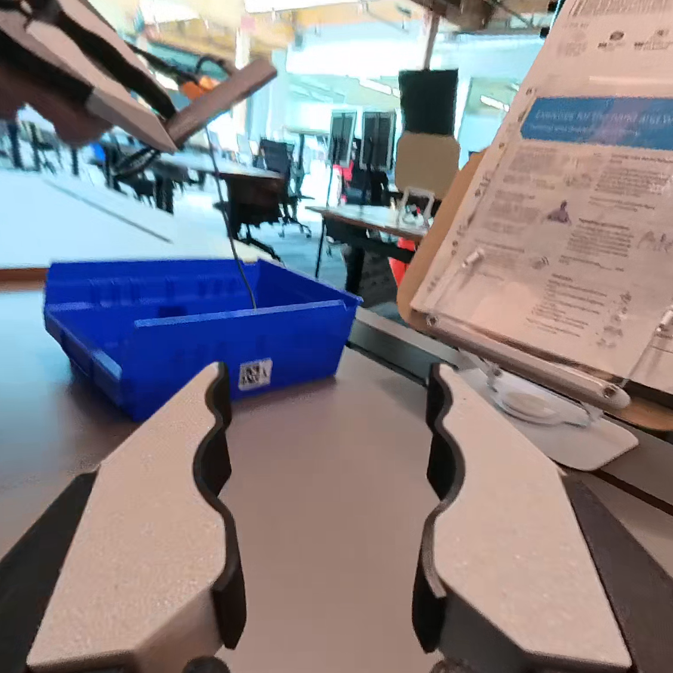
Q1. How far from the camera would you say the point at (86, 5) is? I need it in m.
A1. It's 0.362m away.

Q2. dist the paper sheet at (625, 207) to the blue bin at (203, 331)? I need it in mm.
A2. Close to 419mm.

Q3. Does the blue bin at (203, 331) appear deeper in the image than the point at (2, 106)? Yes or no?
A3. Yes

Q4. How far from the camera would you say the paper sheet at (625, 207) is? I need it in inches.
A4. The paper sheet at (625, 207) sits about 19.4in away.

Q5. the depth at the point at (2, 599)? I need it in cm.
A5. Roughly 6.2cm from the viewpoint.

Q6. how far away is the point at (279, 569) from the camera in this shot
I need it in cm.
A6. About 30.1cm from the camera.

